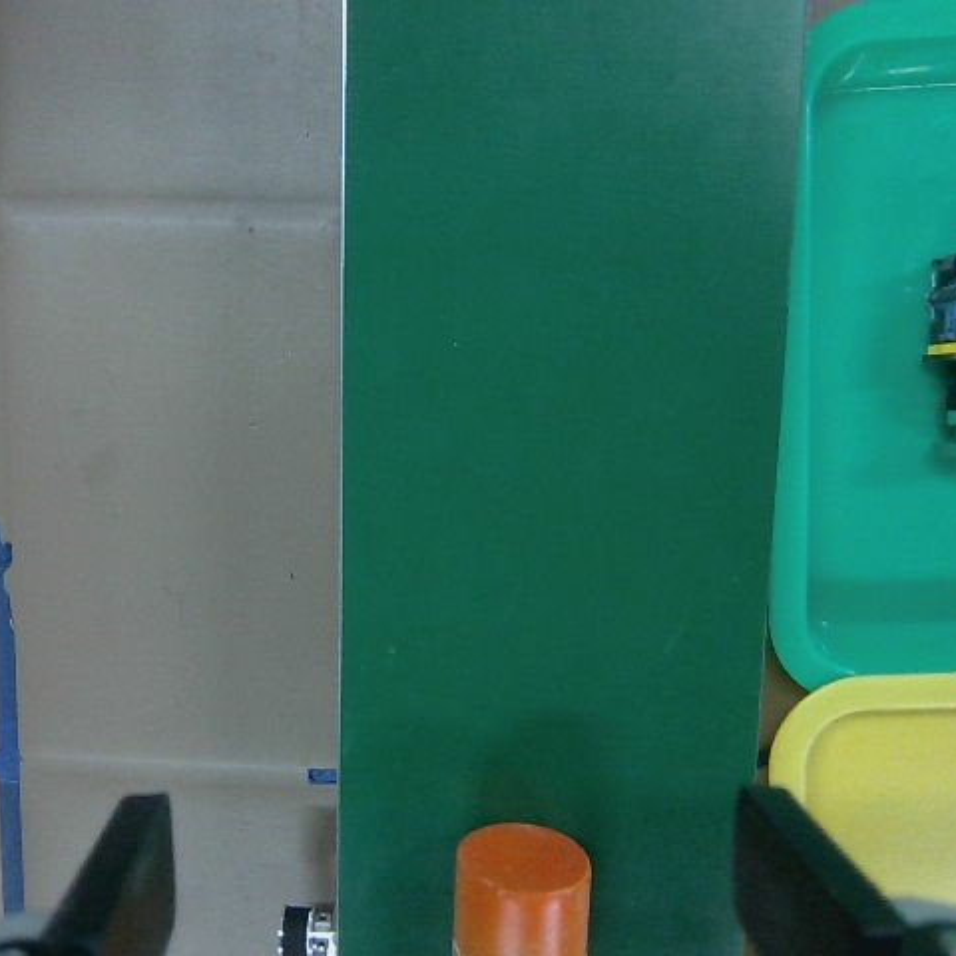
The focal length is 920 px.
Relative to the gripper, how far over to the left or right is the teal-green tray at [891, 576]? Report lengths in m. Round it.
Approximately 0.20 metres right.
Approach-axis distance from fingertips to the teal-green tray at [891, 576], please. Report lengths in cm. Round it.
I'd say 22 centimetres.
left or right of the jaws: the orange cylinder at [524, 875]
Right for the orange cylinder at [524, 875].
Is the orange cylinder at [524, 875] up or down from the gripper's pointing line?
Move the gripper down.
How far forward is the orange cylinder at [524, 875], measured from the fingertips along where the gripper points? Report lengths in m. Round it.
Roughly 0.15 metres ahead of the tips.
